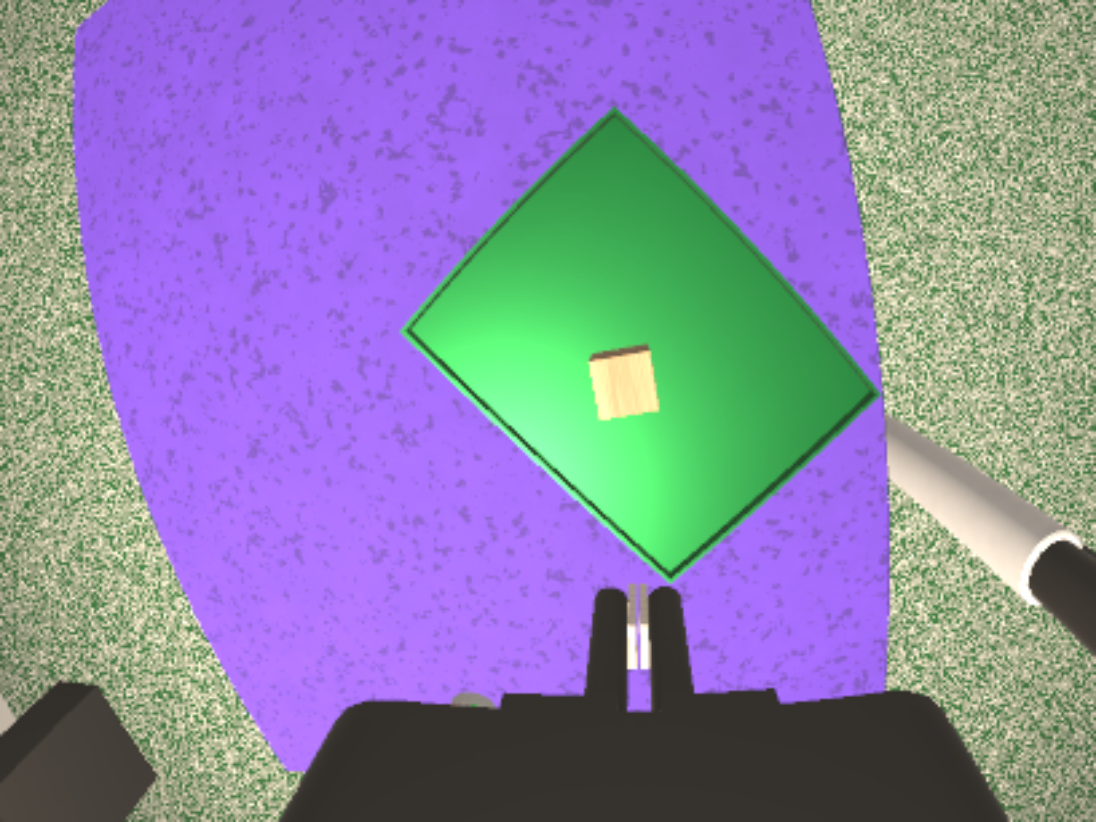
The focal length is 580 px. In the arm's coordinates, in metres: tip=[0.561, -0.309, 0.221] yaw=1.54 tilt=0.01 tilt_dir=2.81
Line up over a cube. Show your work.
Cube: pixel (623, 381)
Where the gripper would land: (632, 374)
Offset right in the image ≈ -0.007 m
Offset up in the image ≈ -0.004 m
Image right, in the arm's axes = (cos(yaw), sin(yaw)) = (cos(1.54), sin(1.54)) = (0.031, 1.000)
Image up, in the arm's axes = (-sin(yaw), cos(yaw)) = (-1.000, 0.031)
Move = offset right × image right + offset up × image up = -0.007 × (0.031, 1.000) + (-0.004) × (-1.000, 0.031) = (0.004, -0.007) m
New position = tip + move = (0.561, -0.309) + (0.004, -0.007) = (0.565, -0.316) m
Distance to move = √(0.004² + (-0.007)²) = 0.008 m
Lined up before moving (within 0.02 m)? 0.008 < 0.02, so yes
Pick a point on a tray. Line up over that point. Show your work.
Tray: pixel (668, 290)
Where the gripper would land: (632, 374)
Offset right in the image ≈ 0.029 m
Offset up in the image ≈ 0.058 m
Image right, in the arm's axes = (cos(yaw), sin(yaw)) = (cos(1.54), sin(1.54)) = (0.031, 1.000)
Image up, in the arm's axes = (-sin(yaw), cos(yaw)) = (-1.000, 0.031)
Move = offset right × image right + offset up × image up = 0.029 × (0.031, 1.000) + 0.058 × (-1.000, 0.031) = (-0.057, 0.031) m
New position = tip + move = (0.561, -0.309) + (-0.057, 0.031) = (0.504, -0.278) m
Distance to move = √((-0.057)² + 0.031²) = 0.065 m
Lined up before moving (within 0.02 m)? 0.065 ≥ 0.02, so no
